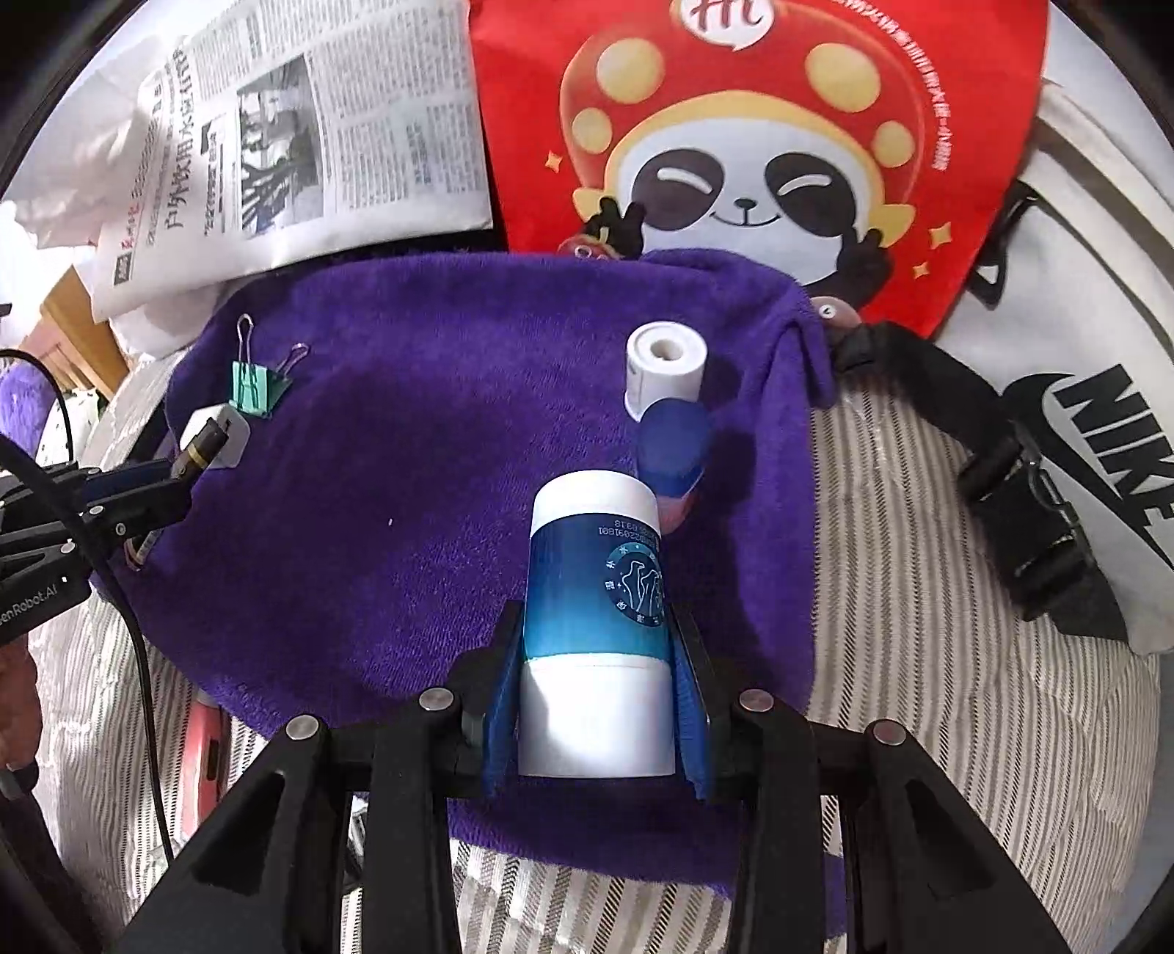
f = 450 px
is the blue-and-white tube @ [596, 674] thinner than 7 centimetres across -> yes
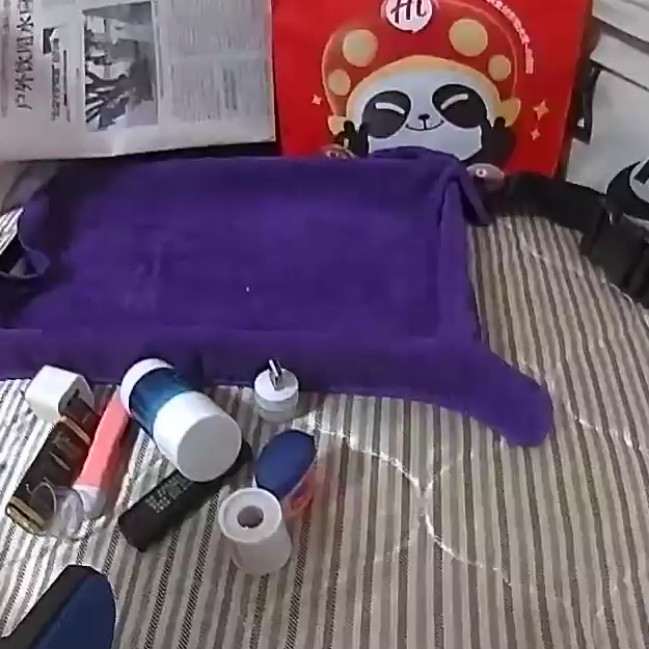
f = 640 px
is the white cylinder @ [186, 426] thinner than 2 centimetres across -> no
